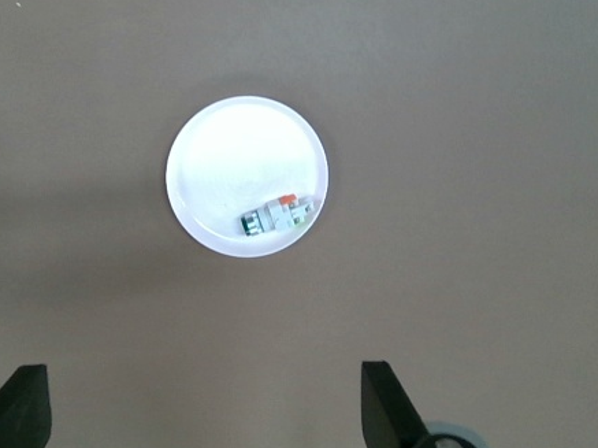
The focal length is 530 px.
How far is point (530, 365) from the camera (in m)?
0.665
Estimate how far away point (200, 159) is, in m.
0.612
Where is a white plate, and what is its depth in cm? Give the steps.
Position in the image: (247, 151)
Endpoints: (166, 176), (327, 176)
Apparent span = 327 − 166 = 161 px
Physical span ≈ 18.6 cm
Distance = focal length × physical span / apparent span = 530 × 18.6 / 161 = 61.2 cm
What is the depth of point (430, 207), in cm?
63.2
